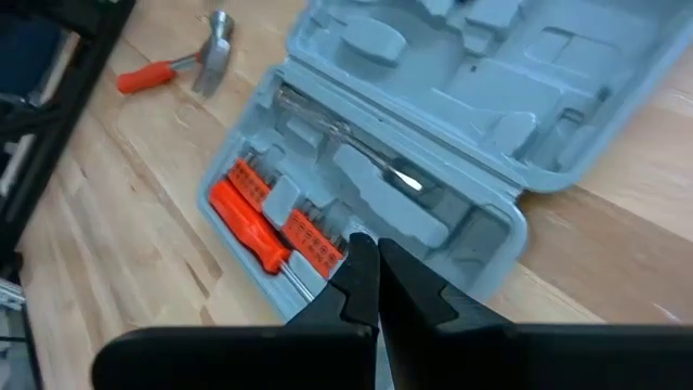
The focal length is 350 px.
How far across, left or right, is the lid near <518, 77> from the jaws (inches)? Right 3.0 in.
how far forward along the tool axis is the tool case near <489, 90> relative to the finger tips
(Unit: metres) 0.095 m.
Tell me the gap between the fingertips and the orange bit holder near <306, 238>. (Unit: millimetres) 111 mm.
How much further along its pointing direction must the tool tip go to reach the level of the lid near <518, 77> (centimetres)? 9.4 cm.
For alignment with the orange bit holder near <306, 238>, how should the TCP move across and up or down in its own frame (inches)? Left 1.4 in, down 1.7 in.
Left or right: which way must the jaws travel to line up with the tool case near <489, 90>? Right.
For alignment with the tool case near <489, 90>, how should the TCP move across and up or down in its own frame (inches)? Right 2.5 in, up 1.7 in.
